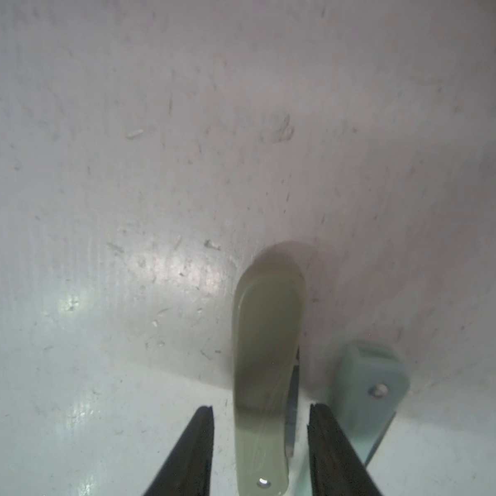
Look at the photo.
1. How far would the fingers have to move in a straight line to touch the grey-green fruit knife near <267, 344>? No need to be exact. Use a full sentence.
The Euclidean distance from the gripper fingertips to the grey-green fruit knife near <267, 344> is 3 centimetres.
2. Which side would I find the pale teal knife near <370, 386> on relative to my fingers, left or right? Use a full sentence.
Relative to my fingers, the pale teal knife near <370, 386> is on my right.
